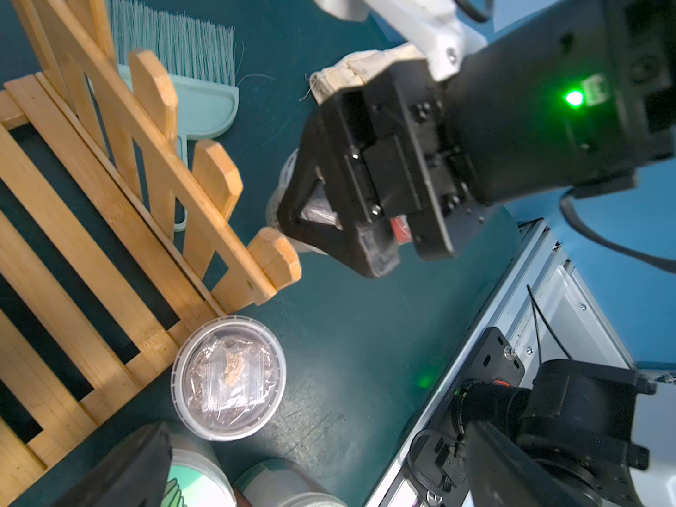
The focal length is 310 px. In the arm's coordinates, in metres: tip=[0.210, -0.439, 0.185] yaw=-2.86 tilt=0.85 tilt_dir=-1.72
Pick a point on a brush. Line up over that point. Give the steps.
Brush: pixel (205, 105)
Where the gripper would land: (240, 390)
Error right in the image: about -0.035 m
Error up in the image: about 0.219 m
Image right, in the arm's axes = (cos(yaw), sin(yaw)) = (cos(-2.86), sin(-2.86)) = (-0.961, -0.278)
Image up, in the arm's axes = (-sin(yaw), cos(yaw)) = (0.278, -0.961)
Move = error right * image right + error up * image up = -0.035 * (-0.961, -0.278) + 0.219 * (0.278, -0.961) = (0.095, -0.201) m
Goal = tip + move = (0.210, -0.439) + (0.095, -0.201) = (0.305, -0.640) m
Distance to move = sqrt(0.095^2 + (-0.201)^2) = 0.222 m
Lined up before moving (within 0.02 m)? 0.222 >= 0.02, so no
